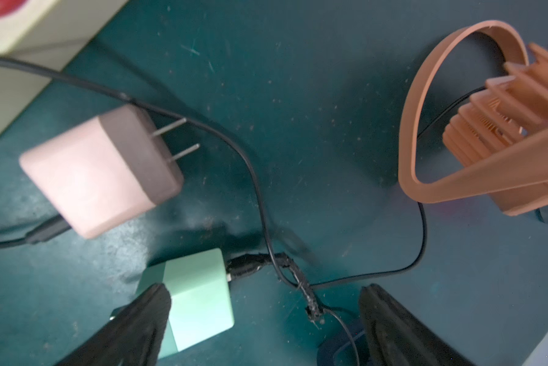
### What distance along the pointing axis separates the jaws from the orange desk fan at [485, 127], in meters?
0.066 meters

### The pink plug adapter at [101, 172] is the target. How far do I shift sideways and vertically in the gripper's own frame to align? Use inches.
2.5 inches to the left; 2.1 inches up

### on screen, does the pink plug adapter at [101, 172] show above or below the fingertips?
above

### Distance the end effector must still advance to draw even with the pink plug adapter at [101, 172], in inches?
0.5 inches

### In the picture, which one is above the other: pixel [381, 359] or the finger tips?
the finger tips

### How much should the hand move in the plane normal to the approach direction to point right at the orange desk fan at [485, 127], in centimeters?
13.9 centimeters to the right; 5.8 centimeters up

